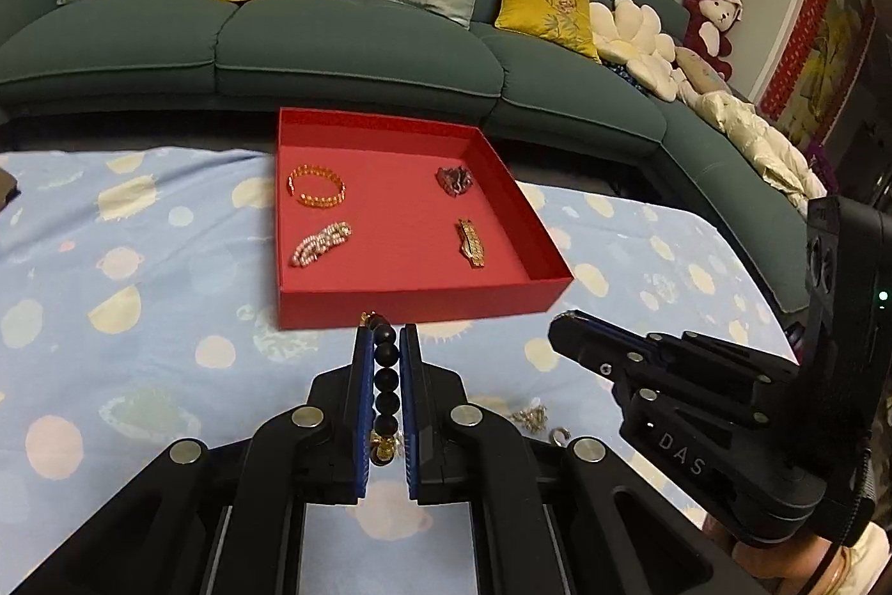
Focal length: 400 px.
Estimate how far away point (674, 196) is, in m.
1.06
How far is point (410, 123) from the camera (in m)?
0.44
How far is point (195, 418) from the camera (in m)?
0.21
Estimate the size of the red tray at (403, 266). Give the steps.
Actual size ≈ 24.7 cm
Edges: (275, 219), (532, 209)
Size in pixels = √((532 - 275)² + (219 - 209)²) = 257 px
